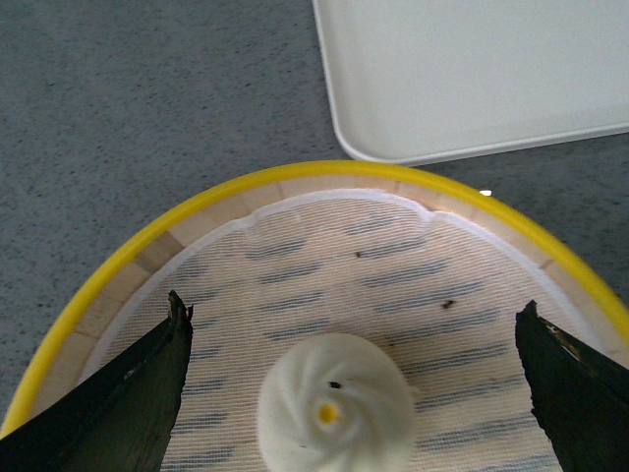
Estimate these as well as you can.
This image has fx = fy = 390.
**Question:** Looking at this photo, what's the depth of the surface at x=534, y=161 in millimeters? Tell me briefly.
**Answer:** Roughly 223 mm from the viewpoint.

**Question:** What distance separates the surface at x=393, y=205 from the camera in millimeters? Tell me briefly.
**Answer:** Depth: 172 mm.

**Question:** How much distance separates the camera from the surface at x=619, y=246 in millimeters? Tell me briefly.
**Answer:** Close to 196 mm.

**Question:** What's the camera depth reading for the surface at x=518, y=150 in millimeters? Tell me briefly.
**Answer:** That's 227 mm.

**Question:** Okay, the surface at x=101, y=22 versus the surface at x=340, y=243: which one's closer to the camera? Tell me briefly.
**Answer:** The surface at x=340, y=243, by the look of it.

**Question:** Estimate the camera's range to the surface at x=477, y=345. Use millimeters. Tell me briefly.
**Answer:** 161 mm.

